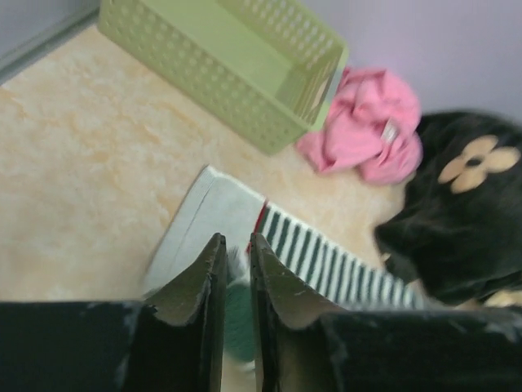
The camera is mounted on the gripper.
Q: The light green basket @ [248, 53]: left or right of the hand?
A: It's right for the light green basket @ [248, 53].
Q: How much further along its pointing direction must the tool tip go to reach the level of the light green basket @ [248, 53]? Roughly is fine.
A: Roughly 43cm ahead of the tips.
